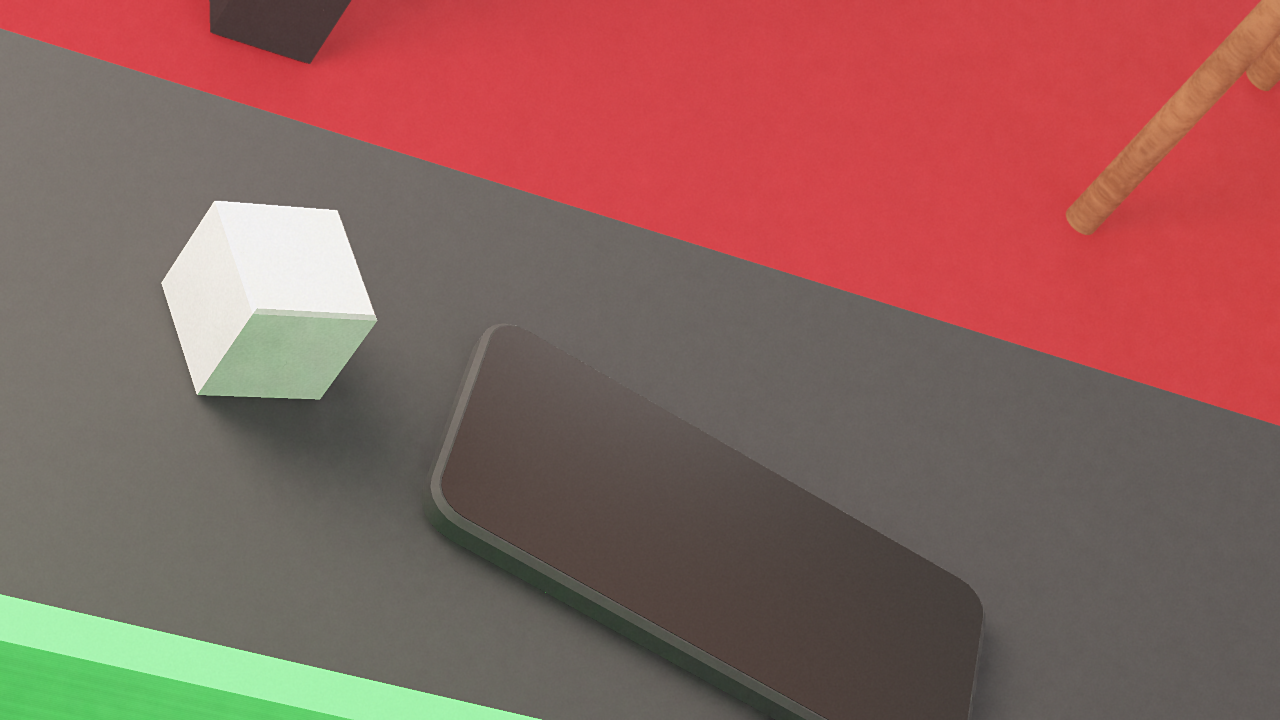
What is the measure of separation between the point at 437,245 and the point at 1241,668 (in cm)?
25.2

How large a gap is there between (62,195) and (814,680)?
0.214 metres

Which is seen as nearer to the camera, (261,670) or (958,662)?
(261,670)

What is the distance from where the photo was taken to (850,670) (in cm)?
75.9

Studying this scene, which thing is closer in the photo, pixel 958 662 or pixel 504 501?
pixel 504 501

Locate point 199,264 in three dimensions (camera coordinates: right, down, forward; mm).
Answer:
(-102, -22, 716)

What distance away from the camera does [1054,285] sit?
242.0cm

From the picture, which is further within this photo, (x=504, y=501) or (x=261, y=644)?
(x=504, y=501)

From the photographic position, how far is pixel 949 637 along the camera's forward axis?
0.785 metres

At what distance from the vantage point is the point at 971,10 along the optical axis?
2.607 m

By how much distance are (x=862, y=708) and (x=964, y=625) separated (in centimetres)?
5.1

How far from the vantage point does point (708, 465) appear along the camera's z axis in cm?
77.9

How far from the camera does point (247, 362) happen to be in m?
0.710

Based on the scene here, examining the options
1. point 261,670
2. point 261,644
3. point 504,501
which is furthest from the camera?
point 504,501

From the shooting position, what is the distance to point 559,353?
2.546 ft

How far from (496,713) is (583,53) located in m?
1.781

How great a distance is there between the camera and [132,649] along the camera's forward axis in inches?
19.86

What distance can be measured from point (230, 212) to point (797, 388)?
0.185m

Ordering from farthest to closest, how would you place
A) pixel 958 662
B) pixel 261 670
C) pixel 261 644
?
pixel 958 662
pixel 261 644
pixel 261 670

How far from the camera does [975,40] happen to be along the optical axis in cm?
258.2

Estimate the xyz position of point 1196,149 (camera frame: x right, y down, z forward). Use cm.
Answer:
(47.6, -18.0, 265.5)

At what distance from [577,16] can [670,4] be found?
101mm

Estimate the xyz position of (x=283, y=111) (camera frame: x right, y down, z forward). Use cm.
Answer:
(-23.9, -16.7, 208.3)
